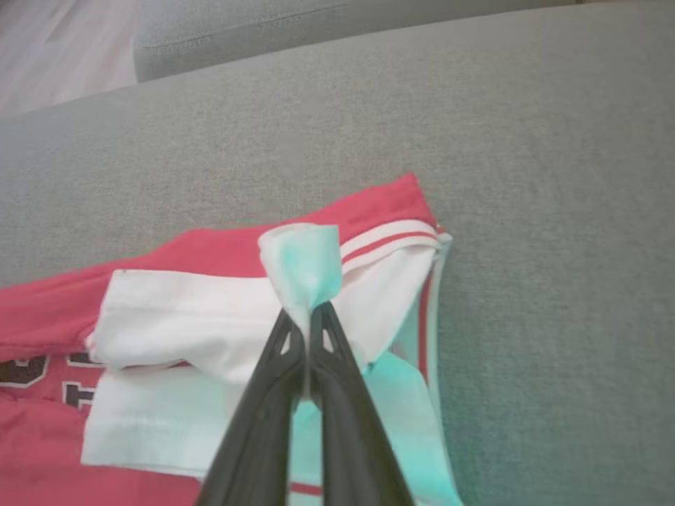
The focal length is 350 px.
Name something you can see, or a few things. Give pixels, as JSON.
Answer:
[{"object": "white sleeve", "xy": [302, 264]}]

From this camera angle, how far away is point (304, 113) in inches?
9.79

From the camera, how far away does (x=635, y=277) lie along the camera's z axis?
0.533ft

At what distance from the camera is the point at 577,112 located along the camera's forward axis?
0.711 feet

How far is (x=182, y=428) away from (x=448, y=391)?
0.109 metres

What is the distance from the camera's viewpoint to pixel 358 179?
0.209 m

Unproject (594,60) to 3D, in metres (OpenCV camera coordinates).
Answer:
(0.166, -0.125, 0.243)

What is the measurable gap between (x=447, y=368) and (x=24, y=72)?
6.302ft

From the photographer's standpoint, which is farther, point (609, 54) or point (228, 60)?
point (228, 60)

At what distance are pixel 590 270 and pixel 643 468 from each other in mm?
82

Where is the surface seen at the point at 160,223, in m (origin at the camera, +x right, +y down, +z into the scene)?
(-0.112, -0.019, 0.212)

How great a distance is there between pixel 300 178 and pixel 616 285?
16.7 centimetres

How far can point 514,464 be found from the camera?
0.132 m

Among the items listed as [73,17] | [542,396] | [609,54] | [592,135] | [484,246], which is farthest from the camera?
[73,17]

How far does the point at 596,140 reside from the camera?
204 mm

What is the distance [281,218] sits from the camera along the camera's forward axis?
0.658ft

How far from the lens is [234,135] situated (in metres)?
0.247

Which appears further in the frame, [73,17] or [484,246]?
[73,17]
